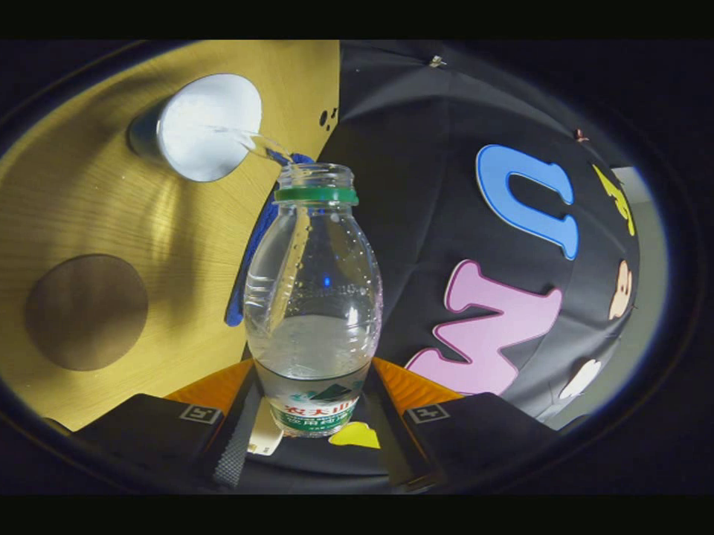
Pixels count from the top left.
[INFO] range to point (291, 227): 9.3 centimetres
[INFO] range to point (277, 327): 9.3 centimetres
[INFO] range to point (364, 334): 10.3 centimetres
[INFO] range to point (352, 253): 9.8 centimetres
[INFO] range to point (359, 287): 9.8 centimetres
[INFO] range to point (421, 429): 6.6 centimetres
